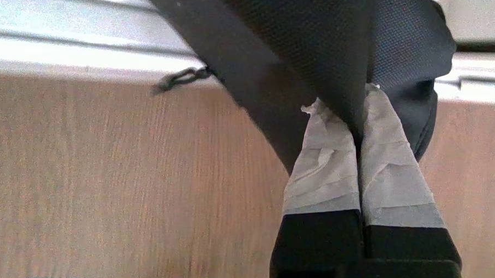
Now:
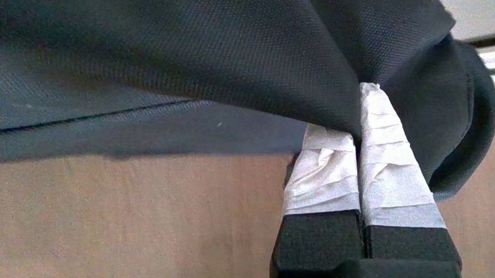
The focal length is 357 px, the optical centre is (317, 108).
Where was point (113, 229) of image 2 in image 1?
[4, 252]
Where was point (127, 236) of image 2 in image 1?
[29, 262]
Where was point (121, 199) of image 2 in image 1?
[22, 206]
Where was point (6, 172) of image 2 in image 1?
out of view
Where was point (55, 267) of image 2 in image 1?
out of view
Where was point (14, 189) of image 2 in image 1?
out of view
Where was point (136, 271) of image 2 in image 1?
out of view
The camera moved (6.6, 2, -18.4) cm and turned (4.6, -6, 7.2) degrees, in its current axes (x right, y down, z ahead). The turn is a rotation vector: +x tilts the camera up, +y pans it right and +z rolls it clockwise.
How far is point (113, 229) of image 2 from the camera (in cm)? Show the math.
Same point in image 1: (4, 252)
Lens distortion: too large to triangulate
Depth by eye ≈ 55.5 cm
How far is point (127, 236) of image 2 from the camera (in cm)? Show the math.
Same point in image 1: (29, 262)
Lens distortion: too large to triangulate
Depth by eye ≈ 56.5 cm
